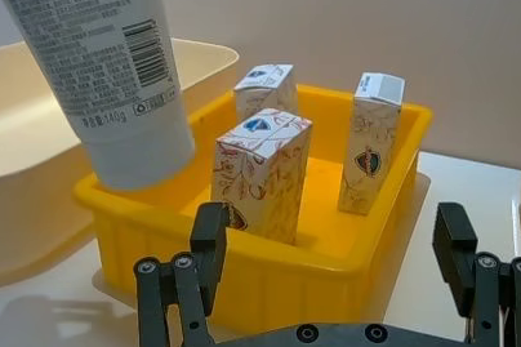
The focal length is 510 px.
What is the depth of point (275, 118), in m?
0.320
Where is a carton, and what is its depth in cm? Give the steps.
Location: (379, 94)
Endpoints: (359, 213), (382, 73)
Size in the image = sqrt((382 - 359)**2 + (213 - 73)**2) = 142 px
Real size ~ 11.2 cm
Depth = focal length * real size / size in the image = 510 * 11.2 / 142 = 40.2 cm
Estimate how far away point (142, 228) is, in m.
0.271
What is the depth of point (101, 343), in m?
0.283
